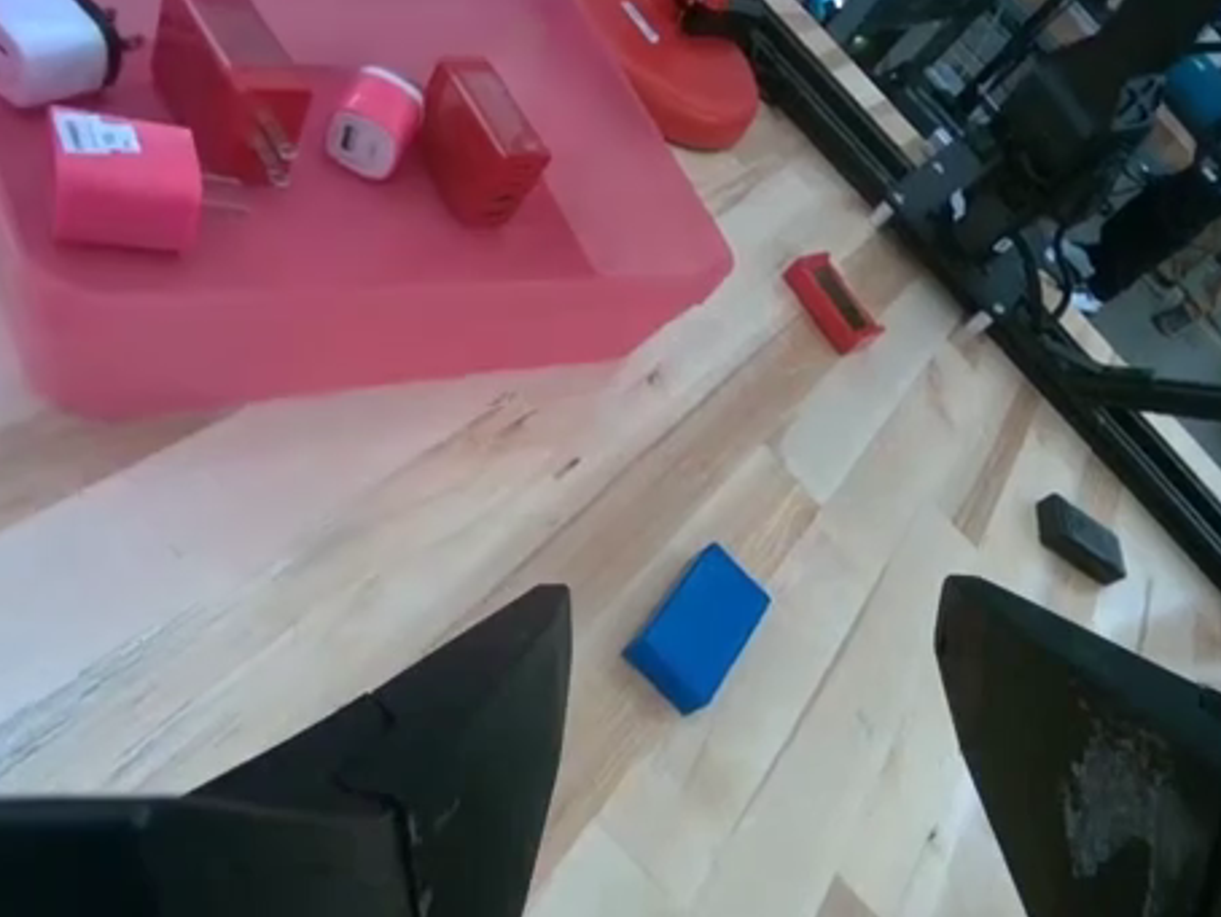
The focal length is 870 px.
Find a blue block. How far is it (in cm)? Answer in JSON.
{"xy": [684, 652], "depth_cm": 32.4}
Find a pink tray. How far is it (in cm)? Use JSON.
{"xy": [211, 329], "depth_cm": 23.6}
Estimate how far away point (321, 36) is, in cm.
39.6
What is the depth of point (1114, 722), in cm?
7.0
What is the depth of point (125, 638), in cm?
23.6
